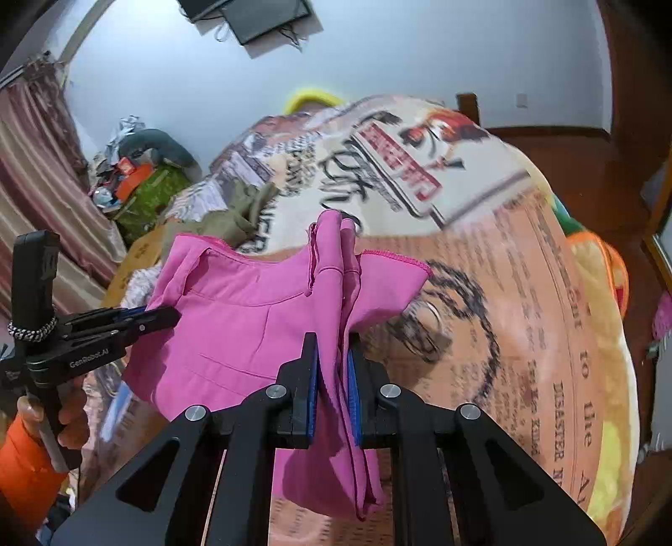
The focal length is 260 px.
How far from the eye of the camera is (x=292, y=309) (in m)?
0.15

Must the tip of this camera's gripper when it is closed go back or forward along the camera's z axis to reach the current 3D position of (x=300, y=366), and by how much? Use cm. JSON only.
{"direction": "back", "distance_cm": 3.5}

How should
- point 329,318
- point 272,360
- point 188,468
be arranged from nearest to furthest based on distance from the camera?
point 188,468 → point 329,318 → point 272,360

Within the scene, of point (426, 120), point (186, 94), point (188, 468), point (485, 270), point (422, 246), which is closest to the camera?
point (188, 468)

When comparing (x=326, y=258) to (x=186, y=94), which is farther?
(x=186, y=94)

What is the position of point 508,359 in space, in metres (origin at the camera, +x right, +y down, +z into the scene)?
(0.144, 0.065, 0.164)

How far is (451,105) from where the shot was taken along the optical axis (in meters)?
1.10

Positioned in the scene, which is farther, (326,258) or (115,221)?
(115,221)

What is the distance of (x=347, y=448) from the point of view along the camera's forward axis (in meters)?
0.09

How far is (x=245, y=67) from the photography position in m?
1.01

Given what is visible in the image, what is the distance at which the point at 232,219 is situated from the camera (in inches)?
13.85

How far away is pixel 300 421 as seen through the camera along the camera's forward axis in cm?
6.8

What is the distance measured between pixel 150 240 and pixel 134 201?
756 mm

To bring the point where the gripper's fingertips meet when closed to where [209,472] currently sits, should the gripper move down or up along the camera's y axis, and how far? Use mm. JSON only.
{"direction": "down", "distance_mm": 18}

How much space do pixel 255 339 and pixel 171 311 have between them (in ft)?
0.32

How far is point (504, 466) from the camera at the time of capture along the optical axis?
43 mm

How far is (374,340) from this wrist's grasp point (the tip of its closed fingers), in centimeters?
9.0

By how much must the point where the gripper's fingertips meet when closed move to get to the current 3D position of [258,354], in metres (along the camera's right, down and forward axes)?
(-0.045, 0.010, 0.023)

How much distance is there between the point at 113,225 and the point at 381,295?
1.95 metres

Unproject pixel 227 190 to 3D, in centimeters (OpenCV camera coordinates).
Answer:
(-26.5, -23.2, 61.6)

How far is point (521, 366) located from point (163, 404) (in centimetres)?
28.6

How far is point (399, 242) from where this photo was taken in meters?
0.28

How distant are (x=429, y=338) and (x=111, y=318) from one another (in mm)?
286

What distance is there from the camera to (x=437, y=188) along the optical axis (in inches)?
11.68

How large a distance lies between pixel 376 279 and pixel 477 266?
0.15m

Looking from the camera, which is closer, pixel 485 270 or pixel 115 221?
pixel 485 270

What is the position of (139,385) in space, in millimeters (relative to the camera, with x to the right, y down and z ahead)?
(-169, 95, 171)
